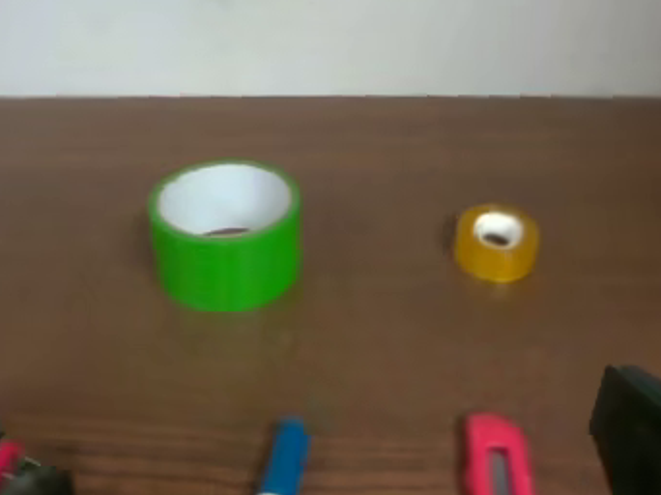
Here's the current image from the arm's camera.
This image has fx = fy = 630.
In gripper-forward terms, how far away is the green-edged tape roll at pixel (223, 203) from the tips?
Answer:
Roughly 29.8 cm.
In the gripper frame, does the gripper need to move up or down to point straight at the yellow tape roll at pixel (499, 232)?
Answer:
In the end effector's frame, pointing straight at the yellow tape roll at pixel (499, 232) requires the gripper to move down.
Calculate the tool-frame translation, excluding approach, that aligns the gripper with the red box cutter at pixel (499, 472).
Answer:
The alignment correction needed for the red box cutter at pixel (499, 472) in the gripper's frame is 8.3 cm to the right and 15.5 cm down.
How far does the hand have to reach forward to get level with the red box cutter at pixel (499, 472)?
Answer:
11.2 cm more.
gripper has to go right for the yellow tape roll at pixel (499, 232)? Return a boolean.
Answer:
true
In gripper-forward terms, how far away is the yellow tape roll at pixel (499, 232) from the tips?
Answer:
The yellow tape roll at pixel (499, 232) is 28.5 cm ahead.
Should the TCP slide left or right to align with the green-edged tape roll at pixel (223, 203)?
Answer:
Left, I think.
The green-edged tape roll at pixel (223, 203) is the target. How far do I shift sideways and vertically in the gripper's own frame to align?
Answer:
The in-plane displacement from the gripper axis to the green-edged tape roll at pixel (223, 203) amounts to 5.2 cm to the left and 12.8 cm down.
